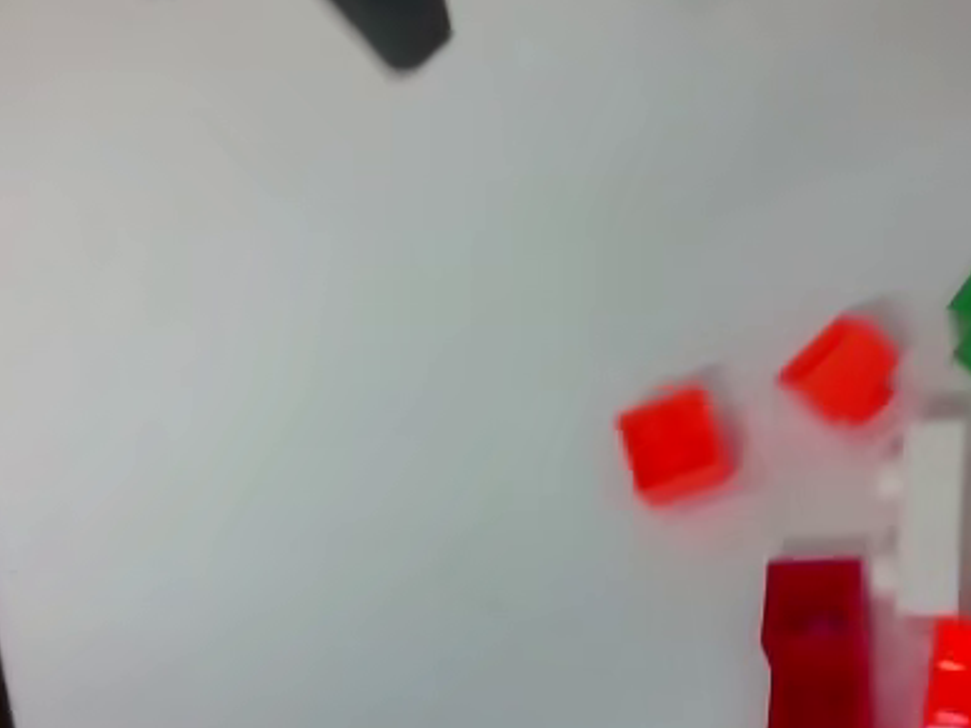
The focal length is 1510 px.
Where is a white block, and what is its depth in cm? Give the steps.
Location: (922, 574)
Endpoints: (915, 616), (922, 421)
Apparent size = sqrt((922 - 915)**2 + (616 - 421)**2) = 195 px
Real size ~ 3.2 cm
Depth = focal length * real size / apparent size = 1510 * 3.2 / 195 = 24.8 cm
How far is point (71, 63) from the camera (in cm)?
34.3
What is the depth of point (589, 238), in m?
0.286
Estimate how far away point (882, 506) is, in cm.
25.4
